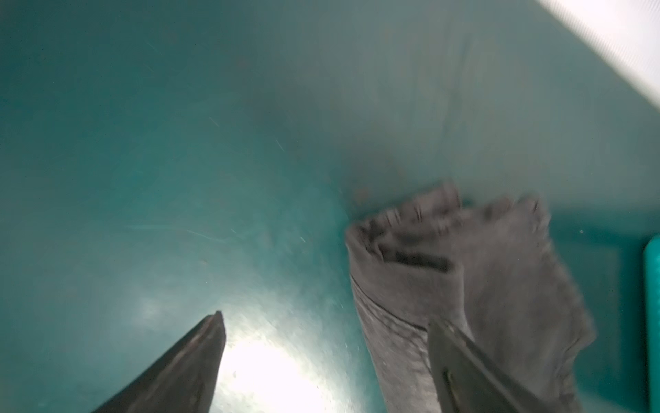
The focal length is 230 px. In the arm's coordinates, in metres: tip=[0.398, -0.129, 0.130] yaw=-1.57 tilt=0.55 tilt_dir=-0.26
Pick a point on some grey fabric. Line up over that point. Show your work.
Grey fabric: pixel (471, 267)
Where the gripper would land: (308, 269)
Gap right in the image ~ 0.163 m
Gap up in the image ~ -0.004 m
Image right, in the arm's axes = (cos(yaw), sin(yaw)) = (cos(-1.57), sin(-1.57)) = (0.001, -1.000)
Image up, in the arm's axes = (-sin(yaw), cos(yaw)) = (1.000, 0.001)
Move = gap right * image right + gap up * image up = 0.163 * (0.001, -1.000) + (-0.004) * (1.000, 0.001) = (-0.004, -0.163) m
New position = tip + move = (0.398, -0.129) + (-0.004, -0.163) = (0.394, -0.292) m
Length of the move = sqrt((-0.004)**2 + (-0.163)**2) = 0.163 m
Lined up before the move (within 0.02 m)? 0.163 >= 0.02, so no
